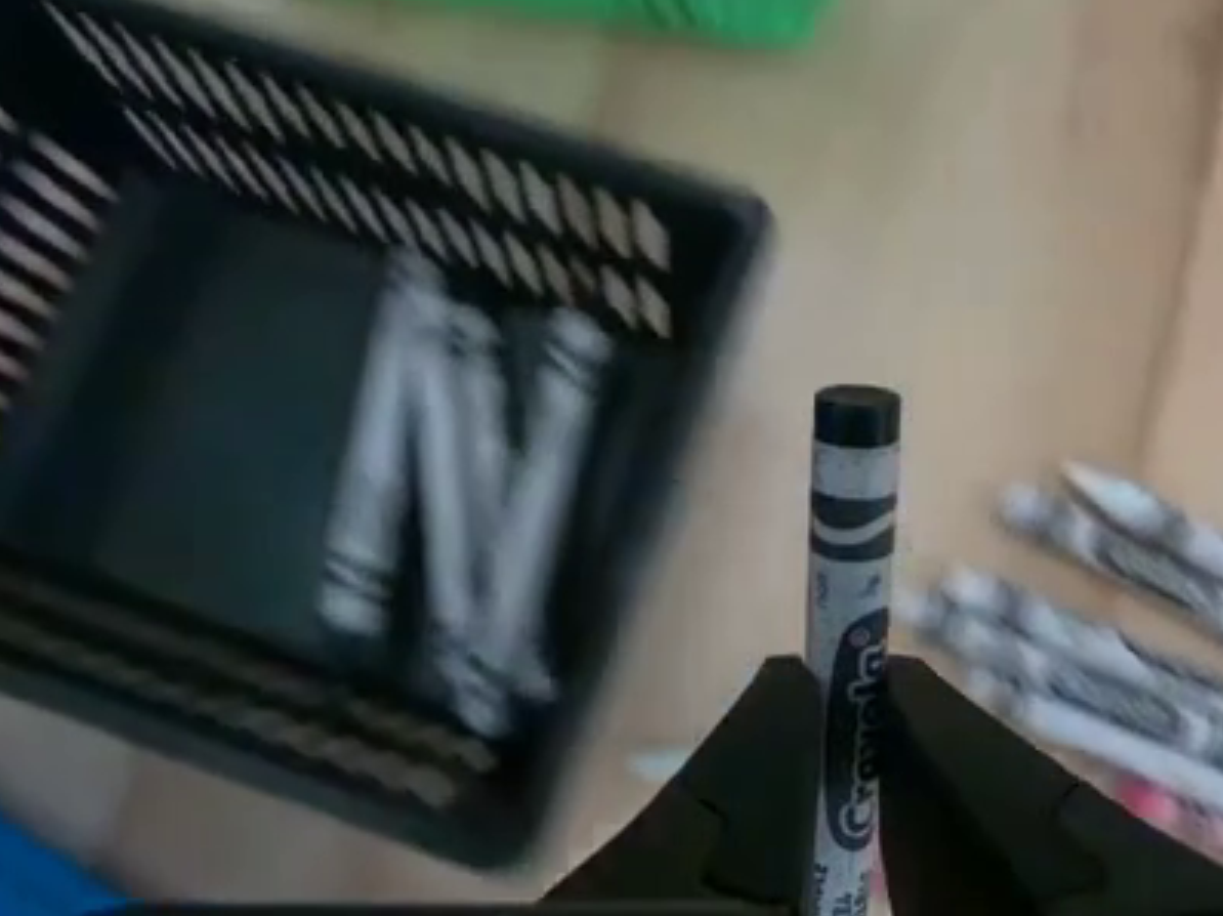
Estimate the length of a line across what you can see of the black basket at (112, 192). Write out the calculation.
Physical size ~ 10.9 cm
Edge pixels: (89, 716), (333, 66)
Size in the image = sqrt((333 - 89)**2 + (716 - 66)**2) = 694 px
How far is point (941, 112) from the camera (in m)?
0.22
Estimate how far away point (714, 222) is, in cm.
16.2
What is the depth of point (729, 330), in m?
0.16
